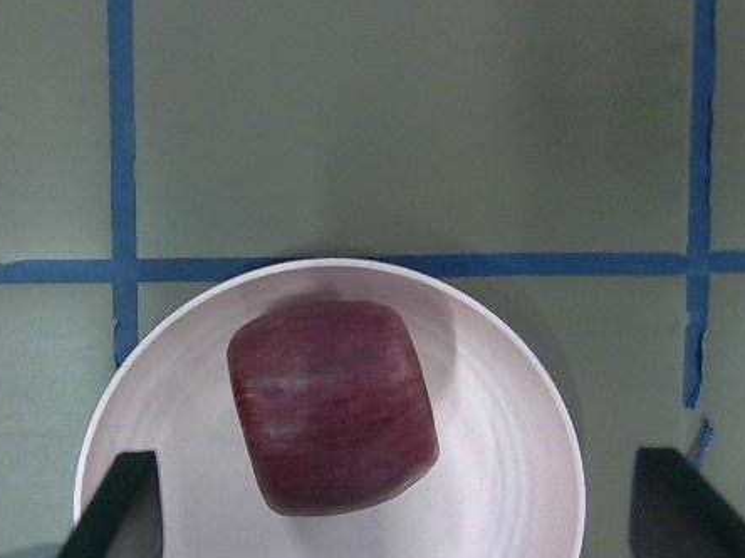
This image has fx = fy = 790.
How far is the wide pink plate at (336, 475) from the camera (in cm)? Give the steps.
True span ≈ 19.2 cm
Edges: (78, 475), (581, 475)
Apparent span = 581 - 78 = 503 px
Depth = focal length · true span / apparent span = 790 · 19.2 / 503 = 30.2 cm
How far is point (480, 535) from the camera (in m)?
0.325
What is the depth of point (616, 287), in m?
0.329
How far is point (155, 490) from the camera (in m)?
0.142
